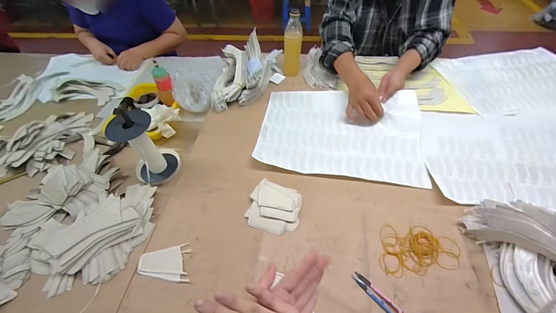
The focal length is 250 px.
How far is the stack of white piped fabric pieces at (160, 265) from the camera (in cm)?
50.1
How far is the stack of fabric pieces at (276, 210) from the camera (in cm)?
56.2
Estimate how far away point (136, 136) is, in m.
0.552
